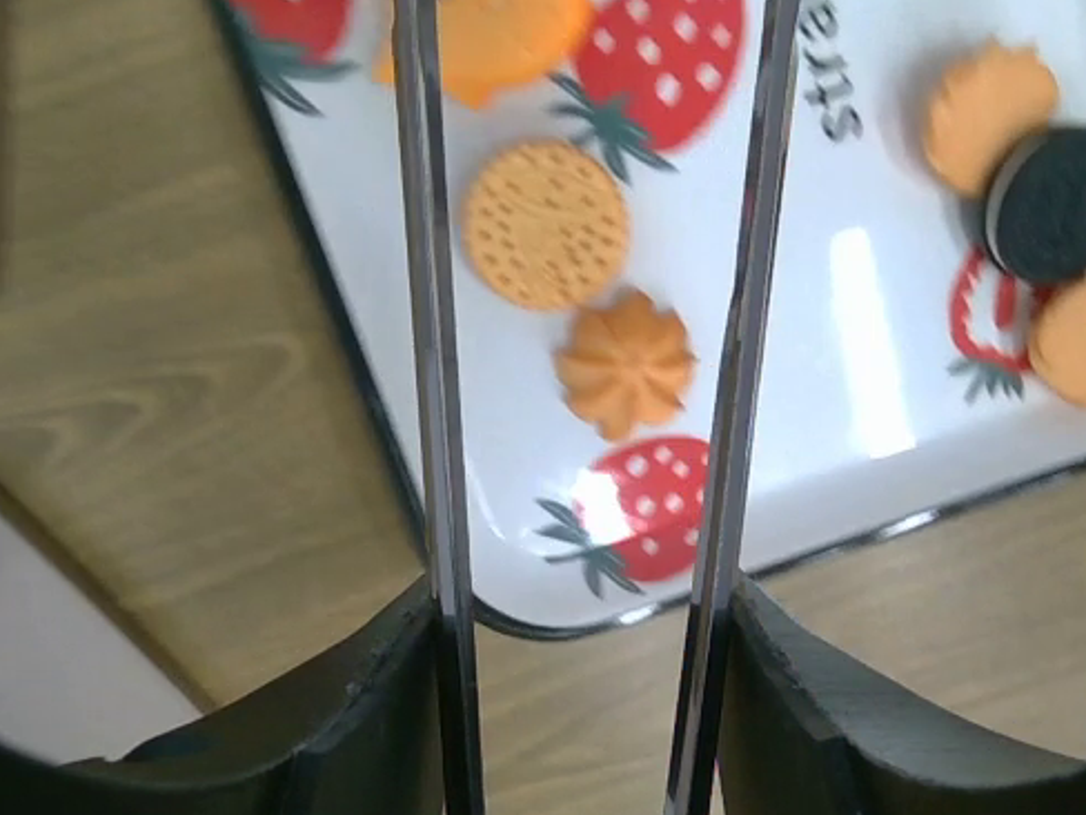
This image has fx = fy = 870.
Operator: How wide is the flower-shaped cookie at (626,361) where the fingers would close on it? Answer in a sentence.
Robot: The physical width of the flower-shaped cookie at (626,361) comes out to 41 millimetres.
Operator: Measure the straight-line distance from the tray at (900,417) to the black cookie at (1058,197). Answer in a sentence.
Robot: A straight line from the tray at (900,417) to the black cookie at (1058,197) would be 78 millimetres long.
